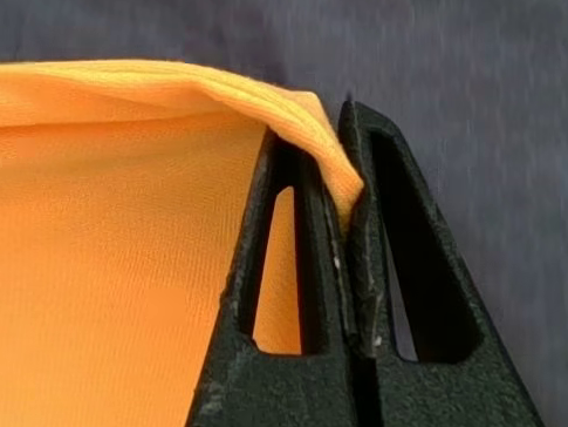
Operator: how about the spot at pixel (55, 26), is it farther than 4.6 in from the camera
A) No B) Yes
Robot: B
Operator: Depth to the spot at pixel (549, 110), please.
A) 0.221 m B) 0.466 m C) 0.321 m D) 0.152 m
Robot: D
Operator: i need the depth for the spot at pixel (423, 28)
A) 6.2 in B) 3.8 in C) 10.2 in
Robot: A
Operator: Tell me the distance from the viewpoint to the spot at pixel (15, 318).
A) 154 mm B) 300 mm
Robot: A
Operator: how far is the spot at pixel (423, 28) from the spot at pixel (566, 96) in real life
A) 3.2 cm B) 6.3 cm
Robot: A
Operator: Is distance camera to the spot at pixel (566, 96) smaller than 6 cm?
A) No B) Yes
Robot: A
